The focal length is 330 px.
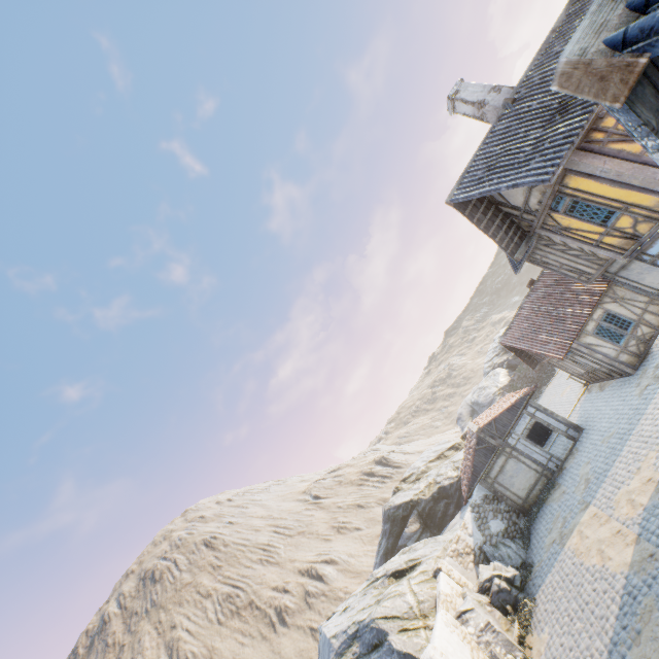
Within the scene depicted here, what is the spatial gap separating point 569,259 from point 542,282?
7.12 metres

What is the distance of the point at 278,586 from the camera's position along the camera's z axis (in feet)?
150

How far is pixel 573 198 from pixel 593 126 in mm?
1944

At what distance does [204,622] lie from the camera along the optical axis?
154ft

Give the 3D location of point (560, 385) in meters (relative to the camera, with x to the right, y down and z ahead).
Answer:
(20.17, 4.90, 28.75)

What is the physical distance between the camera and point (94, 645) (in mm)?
59125

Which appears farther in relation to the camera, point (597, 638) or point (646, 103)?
point (597, 638)

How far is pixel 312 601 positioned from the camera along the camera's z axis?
40250mm

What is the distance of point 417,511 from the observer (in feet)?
98.8

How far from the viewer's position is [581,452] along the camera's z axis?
672 inches

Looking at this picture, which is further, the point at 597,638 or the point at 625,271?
the point at 625,271

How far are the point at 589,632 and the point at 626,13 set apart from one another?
14.5 m

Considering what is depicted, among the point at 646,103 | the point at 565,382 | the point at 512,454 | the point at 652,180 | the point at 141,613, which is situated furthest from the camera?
the point at 141,613

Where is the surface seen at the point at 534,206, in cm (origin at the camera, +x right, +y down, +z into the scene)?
(717, -430, 1151)

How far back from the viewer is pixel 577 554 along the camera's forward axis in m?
12.3

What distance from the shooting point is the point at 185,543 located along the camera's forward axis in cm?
6775

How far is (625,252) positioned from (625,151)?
397 cm

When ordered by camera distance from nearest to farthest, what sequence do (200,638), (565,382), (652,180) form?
(652,180) → (565,382) → (200,638)

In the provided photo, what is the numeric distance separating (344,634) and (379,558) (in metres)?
16.3

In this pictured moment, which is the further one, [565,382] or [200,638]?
[200,638]

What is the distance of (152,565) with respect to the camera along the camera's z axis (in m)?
67.4

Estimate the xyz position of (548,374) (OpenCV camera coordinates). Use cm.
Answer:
(2389, 489, 3597)

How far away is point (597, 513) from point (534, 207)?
1177cm
